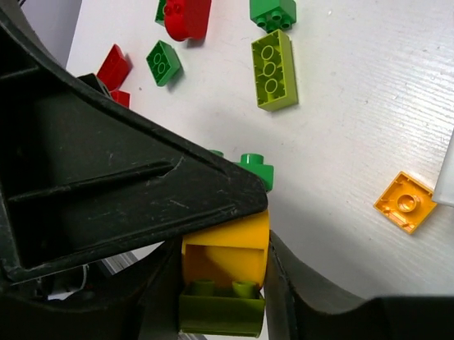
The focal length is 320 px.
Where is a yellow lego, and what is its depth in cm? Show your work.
Location: (406, 204)
Endpoints: (389, 187), (426, 217)
Apparent size = sqrt((426 - 389)^2 + (217 - 187)^2) = 48 px
Real size ≈ 3.1 cm
Distance from the camera = focal length * real size / apparent size = 320 * 3.1 / 48 = 20.7 cm
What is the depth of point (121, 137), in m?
0.110
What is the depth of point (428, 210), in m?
0.214
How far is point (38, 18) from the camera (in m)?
0.564
